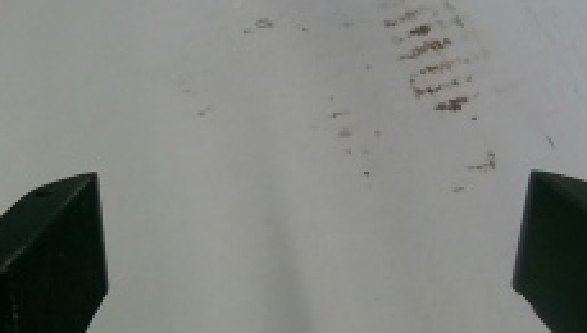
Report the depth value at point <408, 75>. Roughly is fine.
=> 11 inches
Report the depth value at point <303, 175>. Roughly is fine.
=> 10 inches
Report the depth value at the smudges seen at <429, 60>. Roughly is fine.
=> 11 inches
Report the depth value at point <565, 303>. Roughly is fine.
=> 4 inches
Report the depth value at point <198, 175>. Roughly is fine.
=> 10 inches
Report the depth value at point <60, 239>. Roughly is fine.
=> 3 inches
